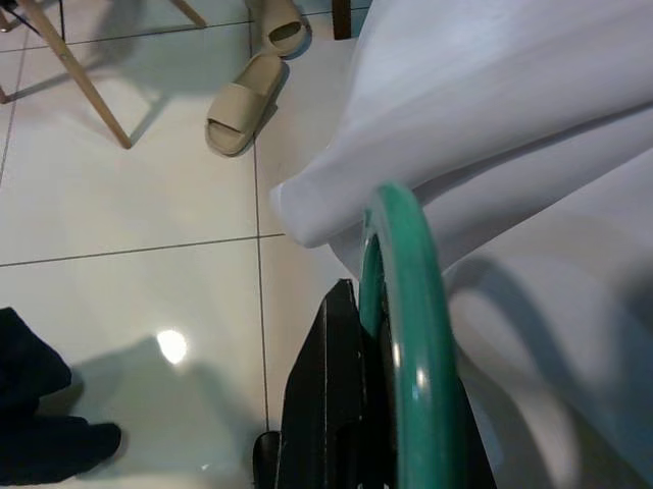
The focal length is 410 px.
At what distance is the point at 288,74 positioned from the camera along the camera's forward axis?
994 millimetres

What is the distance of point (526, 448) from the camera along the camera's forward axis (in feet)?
0.309

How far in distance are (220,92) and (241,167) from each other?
0.174 meters

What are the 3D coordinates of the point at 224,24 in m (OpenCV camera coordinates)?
(-0.263, -0.543, 1.057)

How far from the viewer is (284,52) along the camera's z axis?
0.989m

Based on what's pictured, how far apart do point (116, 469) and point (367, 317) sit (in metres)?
0.858

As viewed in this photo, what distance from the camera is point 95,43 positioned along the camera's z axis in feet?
3.486

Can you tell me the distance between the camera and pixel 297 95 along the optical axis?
97.1 centimetres

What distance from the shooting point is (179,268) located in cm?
85.1

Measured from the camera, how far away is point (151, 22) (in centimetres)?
107.3

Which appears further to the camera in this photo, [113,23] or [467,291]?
[113,23]

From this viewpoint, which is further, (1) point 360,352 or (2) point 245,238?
(2) point 245,238

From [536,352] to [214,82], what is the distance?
1040 millimetres

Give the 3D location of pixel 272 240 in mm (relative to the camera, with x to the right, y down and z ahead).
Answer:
(-114, 6, 859)

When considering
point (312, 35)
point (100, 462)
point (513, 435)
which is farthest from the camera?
point (312, 35)

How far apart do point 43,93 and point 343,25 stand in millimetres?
750

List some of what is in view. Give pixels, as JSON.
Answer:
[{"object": "green hanger", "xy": [413, 335]}]

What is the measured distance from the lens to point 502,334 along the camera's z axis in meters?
0.094
